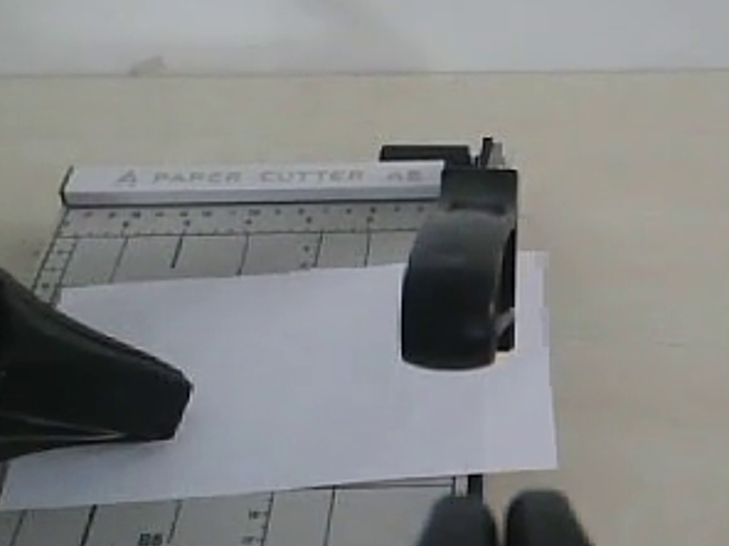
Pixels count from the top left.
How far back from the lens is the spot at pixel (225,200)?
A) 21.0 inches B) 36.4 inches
A
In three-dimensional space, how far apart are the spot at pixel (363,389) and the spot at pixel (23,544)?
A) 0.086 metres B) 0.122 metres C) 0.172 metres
B
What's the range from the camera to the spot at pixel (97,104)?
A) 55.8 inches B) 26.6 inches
B
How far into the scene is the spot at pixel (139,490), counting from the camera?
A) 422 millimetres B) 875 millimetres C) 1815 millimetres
A
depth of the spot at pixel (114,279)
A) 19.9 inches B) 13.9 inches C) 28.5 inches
A
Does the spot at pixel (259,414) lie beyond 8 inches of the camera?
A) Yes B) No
A
